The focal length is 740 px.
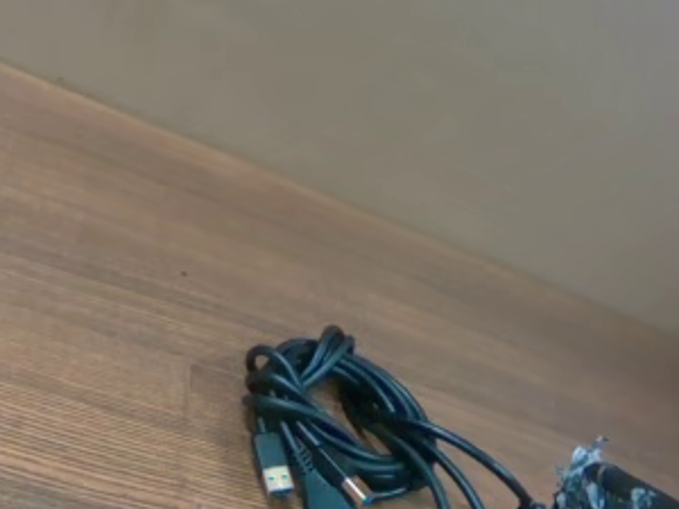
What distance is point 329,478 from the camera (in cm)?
34.5

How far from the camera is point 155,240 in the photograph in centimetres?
45.7

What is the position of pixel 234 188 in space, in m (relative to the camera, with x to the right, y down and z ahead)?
(-0.084, -0.052, 0.575)

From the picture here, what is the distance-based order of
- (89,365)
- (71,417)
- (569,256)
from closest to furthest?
(71,417) < (89,365) < (569,256)

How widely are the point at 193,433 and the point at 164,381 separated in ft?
0.107

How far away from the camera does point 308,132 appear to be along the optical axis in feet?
2.075

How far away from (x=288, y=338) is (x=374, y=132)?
0.843 feet

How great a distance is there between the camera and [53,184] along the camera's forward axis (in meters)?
0.449

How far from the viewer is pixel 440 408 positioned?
0.472 meters

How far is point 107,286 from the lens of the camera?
0.396 meters

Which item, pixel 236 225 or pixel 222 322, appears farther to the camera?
pixel 236 225

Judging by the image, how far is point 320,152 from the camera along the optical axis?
25.37 inches

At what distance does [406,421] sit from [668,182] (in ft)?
1.429

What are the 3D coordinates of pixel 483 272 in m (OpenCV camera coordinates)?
(0.126, 0.016, 0.690)

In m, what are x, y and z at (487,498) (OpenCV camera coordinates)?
(0.079, 0.134, 0.423)

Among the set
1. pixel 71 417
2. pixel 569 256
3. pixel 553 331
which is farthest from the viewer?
pixel 569 256

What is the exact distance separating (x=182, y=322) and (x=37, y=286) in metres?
0.082

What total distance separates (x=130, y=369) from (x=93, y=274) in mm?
73

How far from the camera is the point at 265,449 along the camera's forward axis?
1.127 feet

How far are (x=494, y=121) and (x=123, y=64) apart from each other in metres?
0.318

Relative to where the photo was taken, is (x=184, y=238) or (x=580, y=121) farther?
(x=580, y=121)

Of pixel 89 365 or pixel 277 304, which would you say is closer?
pixel 89 365

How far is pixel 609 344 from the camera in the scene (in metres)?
0.700
